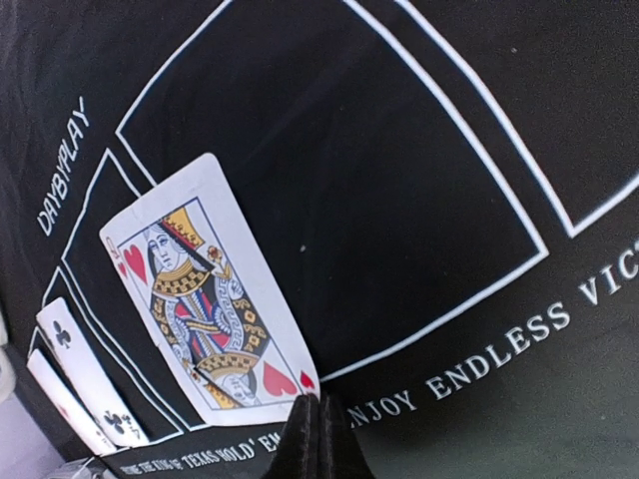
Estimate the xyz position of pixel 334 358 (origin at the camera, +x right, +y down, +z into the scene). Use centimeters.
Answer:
(0.5, 3.3, 8.7)

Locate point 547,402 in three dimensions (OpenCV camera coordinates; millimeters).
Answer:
(63, 46, 71)

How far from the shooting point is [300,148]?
0.074m

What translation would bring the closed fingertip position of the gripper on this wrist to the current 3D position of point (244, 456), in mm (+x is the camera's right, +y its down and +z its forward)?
(-30, 37, 22)

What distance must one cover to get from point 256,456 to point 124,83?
0.460 feet

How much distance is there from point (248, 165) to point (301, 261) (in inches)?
1.04

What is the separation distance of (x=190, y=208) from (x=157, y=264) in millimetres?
25

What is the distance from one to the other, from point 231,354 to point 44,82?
0.427 ft

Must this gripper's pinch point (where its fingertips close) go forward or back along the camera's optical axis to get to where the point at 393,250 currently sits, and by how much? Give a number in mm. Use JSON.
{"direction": "back", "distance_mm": 20}

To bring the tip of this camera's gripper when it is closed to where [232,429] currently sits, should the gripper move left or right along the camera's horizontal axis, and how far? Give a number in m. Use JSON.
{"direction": "left", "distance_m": 0.033}

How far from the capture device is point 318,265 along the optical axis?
81 mm

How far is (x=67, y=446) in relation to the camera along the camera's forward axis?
0.230m

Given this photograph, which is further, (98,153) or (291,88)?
(98,153)

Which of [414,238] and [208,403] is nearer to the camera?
[414,238]

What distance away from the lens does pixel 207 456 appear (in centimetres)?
12.7

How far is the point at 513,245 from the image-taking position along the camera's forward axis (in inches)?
2.55

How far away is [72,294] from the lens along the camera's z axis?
12.5cm

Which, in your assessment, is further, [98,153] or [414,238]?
[98,153]

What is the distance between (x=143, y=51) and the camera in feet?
0.261

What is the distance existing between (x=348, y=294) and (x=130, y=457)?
20.0 cm

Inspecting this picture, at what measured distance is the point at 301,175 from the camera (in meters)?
0.076

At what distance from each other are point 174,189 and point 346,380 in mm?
71

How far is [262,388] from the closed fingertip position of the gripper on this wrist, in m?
0.019

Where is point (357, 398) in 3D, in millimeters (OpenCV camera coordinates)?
(12, 47, 89)

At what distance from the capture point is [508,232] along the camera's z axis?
2.54 inches
